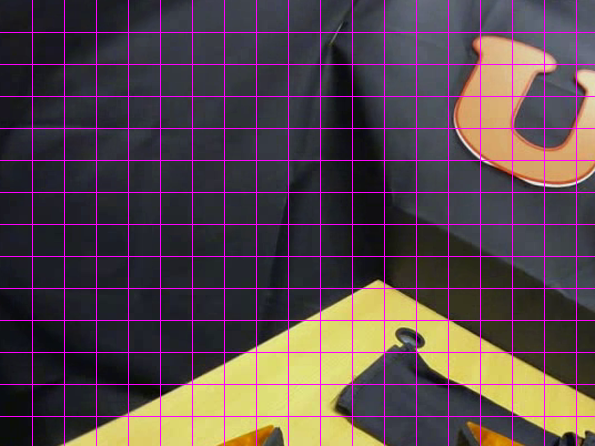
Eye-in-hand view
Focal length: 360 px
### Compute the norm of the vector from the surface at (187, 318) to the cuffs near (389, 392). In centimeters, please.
47.7

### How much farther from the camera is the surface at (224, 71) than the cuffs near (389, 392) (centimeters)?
17.8

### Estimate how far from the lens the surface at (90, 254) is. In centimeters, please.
55.5

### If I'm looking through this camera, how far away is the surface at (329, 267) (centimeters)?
77.0

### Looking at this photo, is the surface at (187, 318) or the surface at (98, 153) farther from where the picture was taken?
surface at (187, 318)

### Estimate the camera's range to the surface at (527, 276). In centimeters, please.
50.3

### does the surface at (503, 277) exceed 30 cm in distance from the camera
Yes.

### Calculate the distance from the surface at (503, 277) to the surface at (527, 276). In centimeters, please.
4.5

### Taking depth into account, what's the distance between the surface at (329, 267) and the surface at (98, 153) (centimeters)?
54.1

